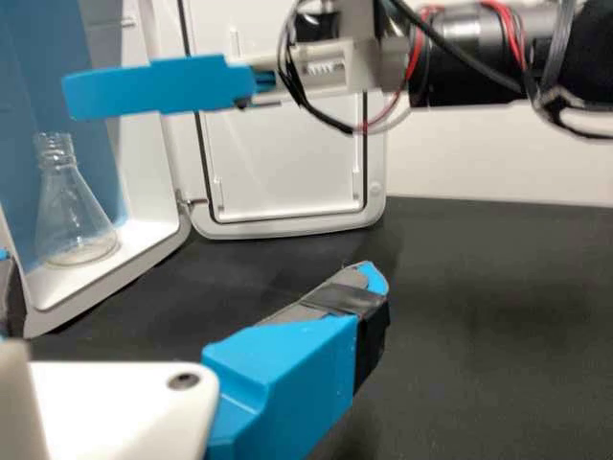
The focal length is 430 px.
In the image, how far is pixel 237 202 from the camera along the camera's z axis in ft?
1.882

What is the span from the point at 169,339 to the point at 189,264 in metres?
0.157

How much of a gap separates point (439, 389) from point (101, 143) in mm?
489

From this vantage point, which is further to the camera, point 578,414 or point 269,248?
point 269,248

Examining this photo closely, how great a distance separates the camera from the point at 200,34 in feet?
1.620

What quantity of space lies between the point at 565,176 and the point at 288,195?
1.425 ft

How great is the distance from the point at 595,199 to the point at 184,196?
0.609 m

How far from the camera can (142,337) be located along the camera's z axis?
1.278ft

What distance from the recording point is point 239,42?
0.501m

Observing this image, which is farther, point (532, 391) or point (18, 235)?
point (18, 235)

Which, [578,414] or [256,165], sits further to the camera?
[256,165]

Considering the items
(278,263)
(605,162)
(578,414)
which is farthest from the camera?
(605,162)

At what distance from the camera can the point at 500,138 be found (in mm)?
667

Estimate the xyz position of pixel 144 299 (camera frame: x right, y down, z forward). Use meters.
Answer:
(-0.168, 0.071, 0.453)

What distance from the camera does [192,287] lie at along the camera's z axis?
472 mm

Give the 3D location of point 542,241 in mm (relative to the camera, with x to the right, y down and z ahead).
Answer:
(296, 12, 538)

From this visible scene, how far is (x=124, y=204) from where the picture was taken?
1.895 feet

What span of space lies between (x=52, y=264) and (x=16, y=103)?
0.249 metres

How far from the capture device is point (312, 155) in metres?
0.559

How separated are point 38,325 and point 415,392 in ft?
1.055

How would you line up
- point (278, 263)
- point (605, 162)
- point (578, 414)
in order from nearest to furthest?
1. point (578, 414)
2. point (278, 263)
3. point (605, 162)

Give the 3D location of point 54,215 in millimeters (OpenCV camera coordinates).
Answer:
(-257, -17, 446)

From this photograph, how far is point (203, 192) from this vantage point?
558mm
